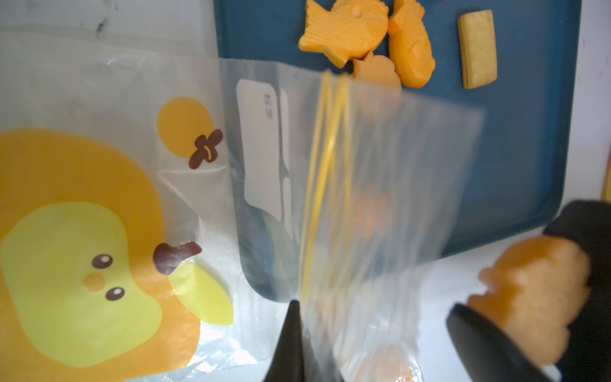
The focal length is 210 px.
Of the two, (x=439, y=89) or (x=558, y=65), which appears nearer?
(x=439, y=89)

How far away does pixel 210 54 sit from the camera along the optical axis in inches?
4.78

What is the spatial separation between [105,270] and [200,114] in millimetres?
92

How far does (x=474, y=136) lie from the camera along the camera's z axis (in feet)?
0.657

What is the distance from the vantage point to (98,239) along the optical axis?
0.357ft

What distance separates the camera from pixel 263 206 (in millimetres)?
137

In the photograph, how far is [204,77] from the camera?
0.120 m

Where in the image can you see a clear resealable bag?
[380,166]

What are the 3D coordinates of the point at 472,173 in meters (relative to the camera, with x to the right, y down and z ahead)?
(0.161, -0.014, 0.205)

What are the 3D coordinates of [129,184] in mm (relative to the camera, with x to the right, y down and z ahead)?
(-93, -3, 112)

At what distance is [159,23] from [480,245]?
0.997ft

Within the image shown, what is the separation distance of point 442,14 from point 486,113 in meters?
0.095

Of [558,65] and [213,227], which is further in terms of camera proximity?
[558,65]

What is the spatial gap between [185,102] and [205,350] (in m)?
0.144

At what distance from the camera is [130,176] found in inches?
4.41

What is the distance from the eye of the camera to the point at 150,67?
113 millimetres

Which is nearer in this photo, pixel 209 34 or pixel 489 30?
pixel 209 34

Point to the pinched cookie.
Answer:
(529,298)

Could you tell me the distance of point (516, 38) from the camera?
0.210 metres
